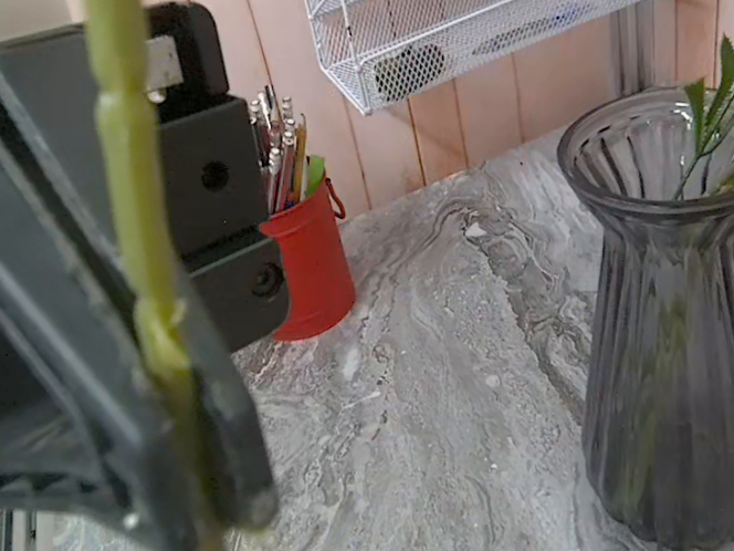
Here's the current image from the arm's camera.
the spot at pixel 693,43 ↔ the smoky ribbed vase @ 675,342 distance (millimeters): 534
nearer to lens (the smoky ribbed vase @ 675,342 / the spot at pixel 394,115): smoky ribbed vase @ 675,342
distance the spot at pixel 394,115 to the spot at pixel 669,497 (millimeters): 489
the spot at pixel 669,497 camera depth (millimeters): 393
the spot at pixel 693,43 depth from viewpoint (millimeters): 772
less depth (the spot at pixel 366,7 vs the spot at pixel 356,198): spot at pixel 366,7
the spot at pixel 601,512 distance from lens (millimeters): 450
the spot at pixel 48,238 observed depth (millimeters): 89
